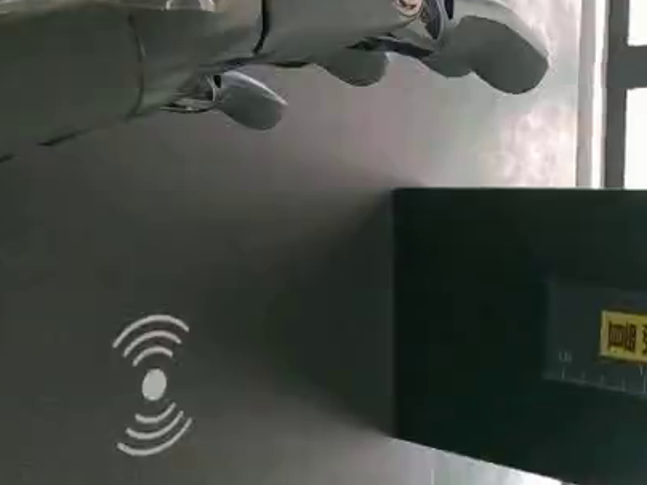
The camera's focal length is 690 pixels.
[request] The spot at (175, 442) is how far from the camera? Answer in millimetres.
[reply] About 295 millimetres from the camera.
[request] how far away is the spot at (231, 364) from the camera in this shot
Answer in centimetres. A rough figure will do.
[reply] The camera is 32 centimetres from the spot at (231, 364).
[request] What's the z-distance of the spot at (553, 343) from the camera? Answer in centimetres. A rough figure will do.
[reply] Roughly 35 centimetres.
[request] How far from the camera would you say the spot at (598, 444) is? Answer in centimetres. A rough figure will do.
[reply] It's 33 centimetres away.
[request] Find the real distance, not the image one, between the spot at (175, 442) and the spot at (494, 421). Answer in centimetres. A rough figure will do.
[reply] Somewhere around 17 centimetres.
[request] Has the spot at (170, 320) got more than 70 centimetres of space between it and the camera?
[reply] nope
